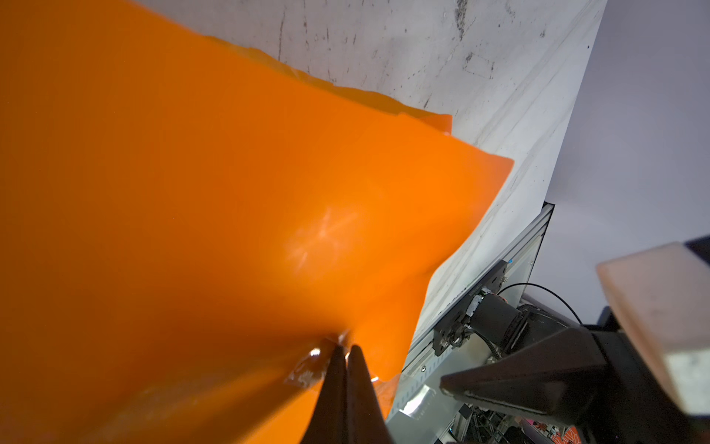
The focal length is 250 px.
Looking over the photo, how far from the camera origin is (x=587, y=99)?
41.9 cm

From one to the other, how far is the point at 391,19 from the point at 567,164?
527 mm

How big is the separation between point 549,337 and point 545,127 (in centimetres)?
34.4

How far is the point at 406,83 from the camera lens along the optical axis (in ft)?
0.56

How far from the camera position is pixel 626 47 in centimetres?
36.5

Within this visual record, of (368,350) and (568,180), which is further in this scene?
(568,180)

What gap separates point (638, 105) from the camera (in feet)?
1.26

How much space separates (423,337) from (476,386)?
0.23 metres

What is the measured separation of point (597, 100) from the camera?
1.357 feet

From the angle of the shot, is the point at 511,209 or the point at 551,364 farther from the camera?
the point at 511,209

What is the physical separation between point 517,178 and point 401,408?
0.38 meters

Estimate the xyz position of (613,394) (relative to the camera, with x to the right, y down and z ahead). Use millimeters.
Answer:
(122, 76, 115)

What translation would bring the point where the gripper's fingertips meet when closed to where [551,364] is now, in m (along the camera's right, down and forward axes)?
(0.102, 0.017, 0.031)

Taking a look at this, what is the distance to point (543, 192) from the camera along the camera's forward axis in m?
0.47

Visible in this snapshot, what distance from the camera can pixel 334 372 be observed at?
0.256ft

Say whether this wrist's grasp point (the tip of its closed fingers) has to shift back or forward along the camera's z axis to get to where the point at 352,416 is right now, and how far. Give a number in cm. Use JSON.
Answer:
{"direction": "back", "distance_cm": 3.1}

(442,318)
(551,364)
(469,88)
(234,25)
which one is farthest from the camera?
(442,318)

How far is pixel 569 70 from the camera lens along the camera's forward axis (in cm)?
34.2

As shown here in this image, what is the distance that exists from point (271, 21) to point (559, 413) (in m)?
0.24

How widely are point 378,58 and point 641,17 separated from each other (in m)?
0.47

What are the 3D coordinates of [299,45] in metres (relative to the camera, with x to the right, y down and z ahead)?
(-0.024, -0.078, 0.120)

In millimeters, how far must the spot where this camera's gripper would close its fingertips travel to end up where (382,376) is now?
45

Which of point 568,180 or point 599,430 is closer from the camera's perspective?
point 599,430

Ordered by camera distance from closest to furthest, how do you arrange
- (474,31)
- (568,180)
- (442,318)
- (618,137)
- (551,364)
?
(551,364), (474,31), (442,318), (618,137), (568,180)

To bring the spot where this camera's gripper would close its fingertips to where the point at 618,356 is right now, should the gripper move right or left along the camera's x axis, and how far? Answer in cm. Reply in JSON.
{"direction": "right", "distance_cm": 12.7}

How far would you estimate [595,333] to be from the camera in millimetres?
127

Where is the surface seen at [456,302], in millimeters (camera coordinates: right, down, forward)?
(166, 121, 388)
